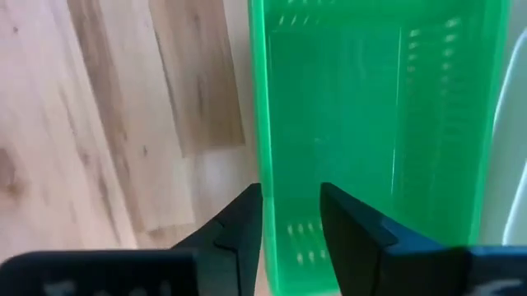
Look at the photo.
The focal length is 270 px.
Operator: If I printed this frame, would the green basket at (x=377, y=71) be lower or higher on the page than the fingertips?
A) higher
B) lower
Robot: A)
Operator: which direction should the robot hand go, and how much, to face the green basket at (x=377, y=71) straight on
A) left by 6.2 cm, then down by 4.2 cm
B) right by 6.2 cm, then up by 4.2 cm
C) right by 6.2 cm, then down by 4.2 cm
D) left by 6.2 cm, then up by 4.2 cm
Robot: B)
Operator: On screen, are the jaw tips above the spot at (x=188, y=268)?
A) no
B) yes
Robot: B)
